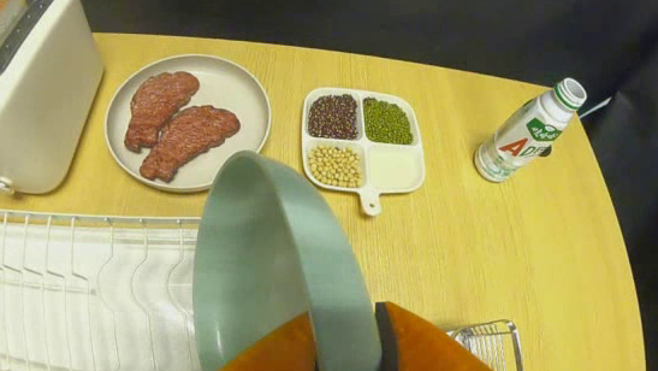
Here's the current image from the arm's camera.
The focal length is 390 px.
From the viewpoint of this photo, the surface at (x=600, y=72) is 0.76m away.
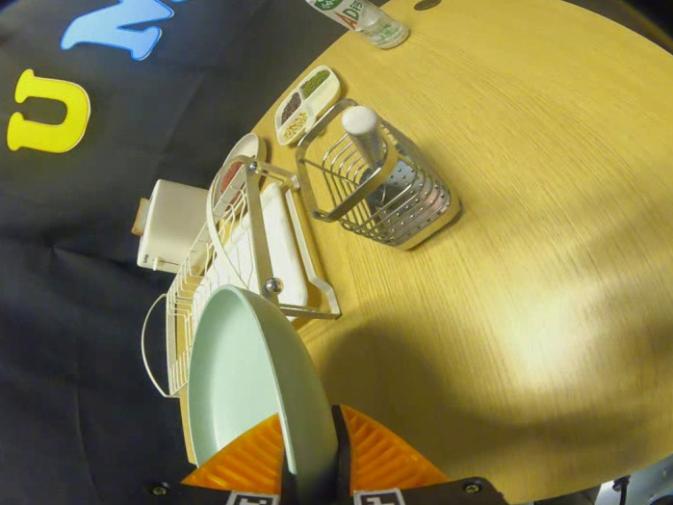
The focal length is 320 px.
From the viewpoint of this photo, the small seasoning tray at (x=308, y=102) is 0.47m away.
